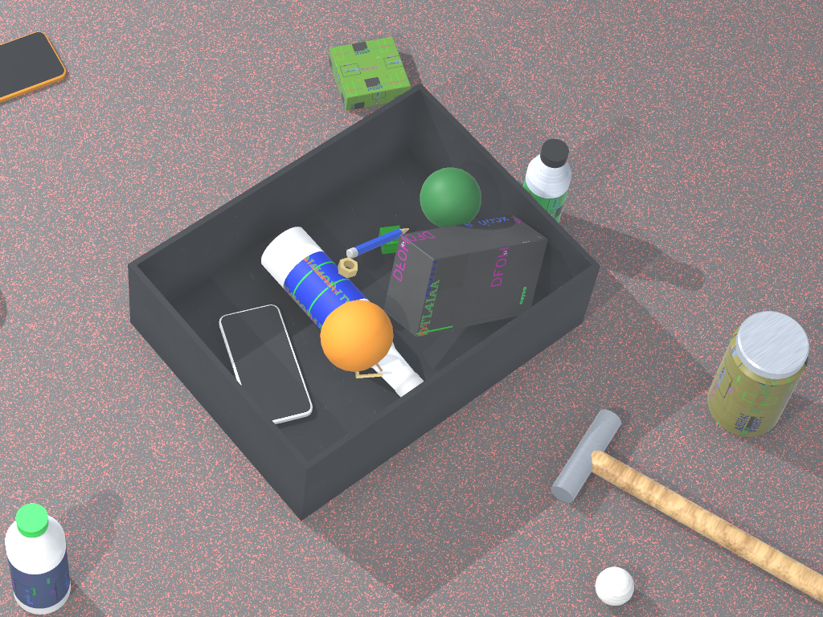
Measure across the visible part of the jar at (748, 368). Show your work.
Real size ≈ 8.1 cm
Opposite edges: (723, 356), (793, 391)
Size in pixels = sqrt((793 - 723)^2 + (391 - 356)^2) = 78 px
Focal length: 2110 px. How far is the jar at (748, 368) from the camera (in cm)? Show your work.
Depth = focal length * real size / size in pixels = 2110 * 8.1 / 78 = 219.1 cm
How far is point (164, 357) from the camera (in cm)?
227.5
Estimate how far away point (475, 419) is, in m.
2.283
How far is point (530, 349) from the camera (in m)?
2.300
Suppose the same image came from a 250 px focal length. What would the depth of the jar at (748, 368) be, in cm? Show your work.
Depth = focal length * real size / size in pixels = 250 * 8.1 / 78 = 26.0 cm
